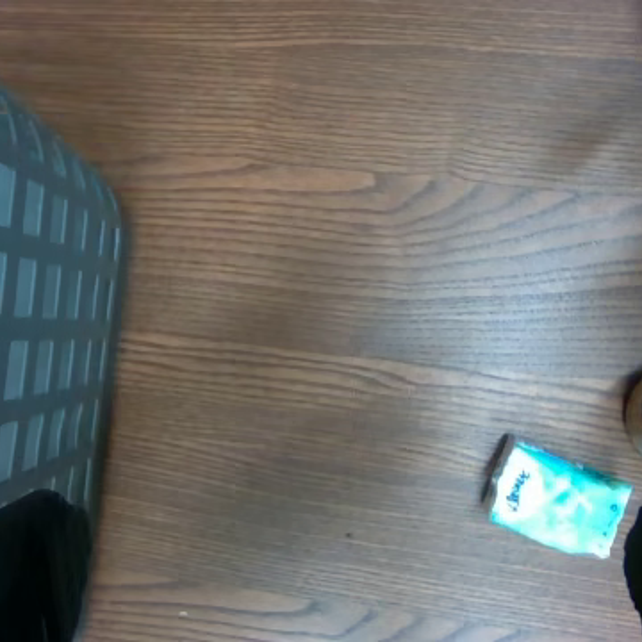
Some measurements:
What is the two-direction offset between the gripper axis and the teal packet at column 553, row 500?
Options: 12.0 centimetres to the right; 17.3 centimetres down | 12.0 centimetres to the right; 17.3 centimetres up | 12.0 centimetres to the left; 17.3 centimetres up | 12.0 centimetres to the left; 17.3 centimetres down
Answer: 12.0 centimetres to the right; 17.3 centimetres down
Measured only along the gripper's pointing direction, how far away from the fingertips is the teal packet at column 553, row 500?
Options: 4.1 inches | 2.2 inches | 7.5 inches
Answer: 7.5 inches
